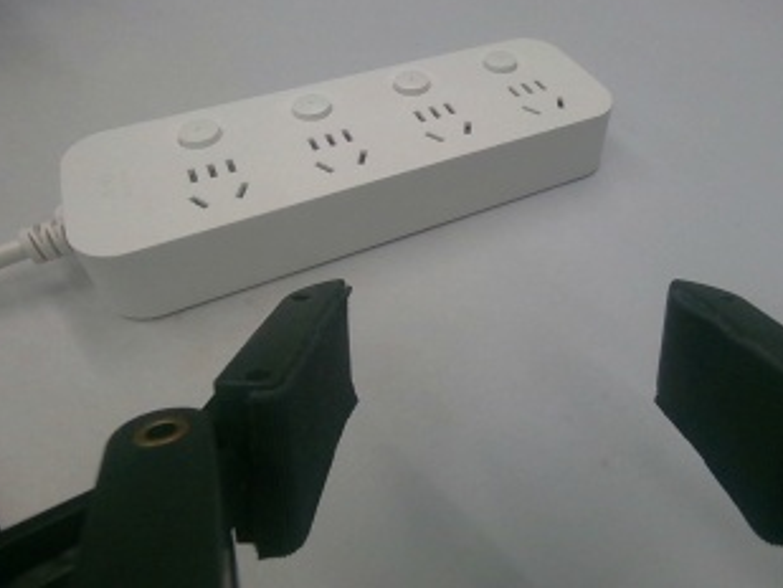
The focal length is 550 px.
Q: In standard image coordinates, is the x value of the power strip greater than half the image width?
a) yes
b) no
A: b
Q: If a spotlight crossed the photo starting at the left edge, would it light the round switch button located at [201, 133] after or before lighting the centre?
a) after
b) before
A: b
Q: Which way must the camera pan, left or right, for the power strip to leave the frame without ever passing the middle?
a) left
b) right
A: b
